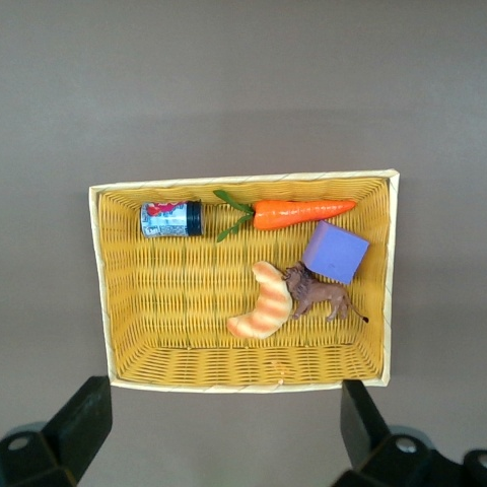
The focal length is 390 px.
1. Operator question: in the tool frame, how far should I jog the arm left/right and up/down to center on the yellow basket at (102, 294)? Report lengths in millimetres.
left: 191 millimetres, down: 49 millimetres
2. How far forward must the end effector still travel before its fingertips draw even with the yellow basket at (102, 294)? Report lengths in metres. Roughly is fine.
0.36 metres
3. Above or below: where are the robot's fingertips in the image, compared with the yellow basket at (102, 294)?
below
